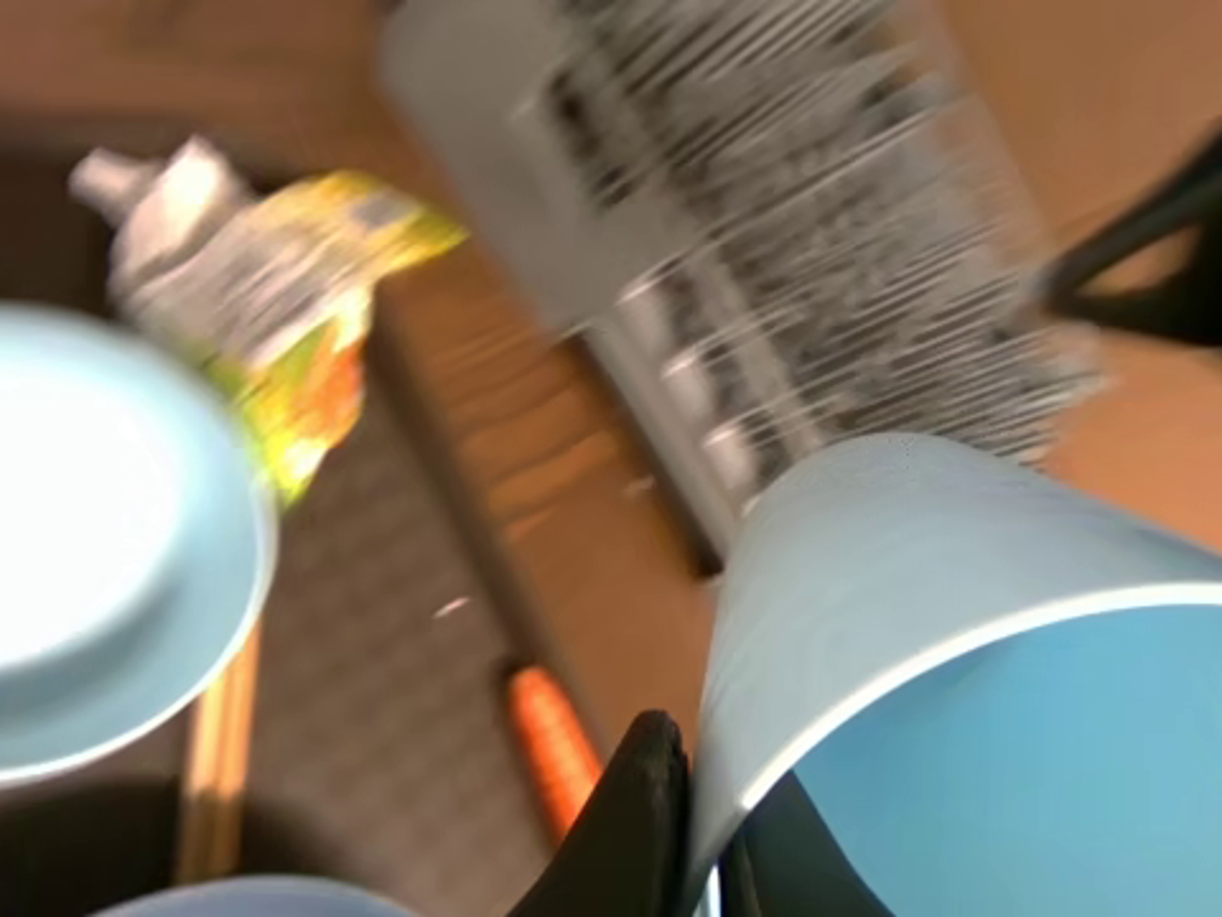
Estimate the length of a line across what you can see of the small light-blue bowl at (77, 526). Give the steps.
Actual size ≈ 12.0 cm
Edge pixels: (77, 317), (77, 765)
Apparent size = 765 − 317 = 448 px
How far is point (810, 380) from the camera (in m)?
0.563
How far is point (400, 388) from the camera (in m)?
0.352
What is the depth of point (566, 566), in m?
0.391
